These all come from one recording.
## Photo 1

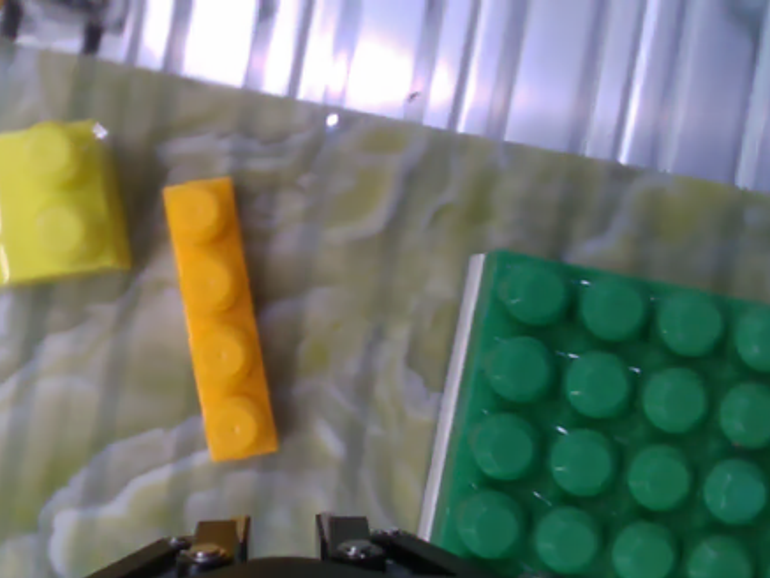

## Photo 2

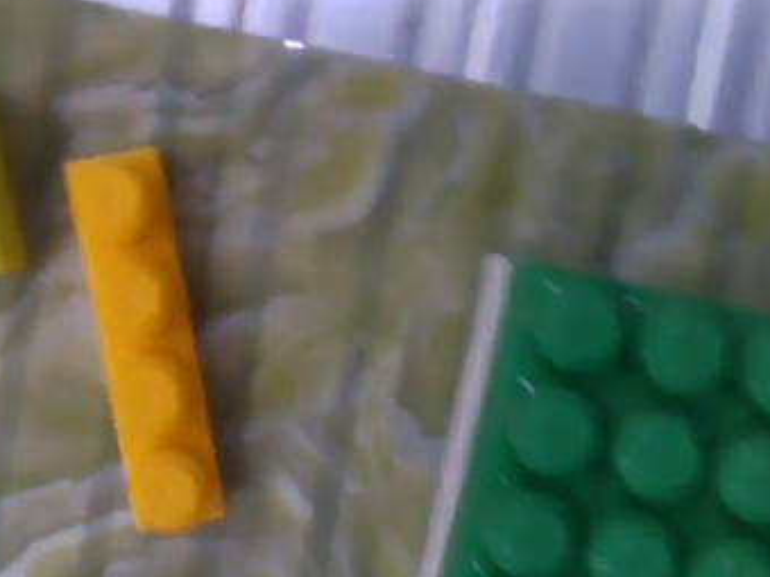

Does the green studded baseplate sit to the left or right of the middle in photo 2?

Right.

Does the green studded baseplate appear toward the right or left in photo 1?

Right.

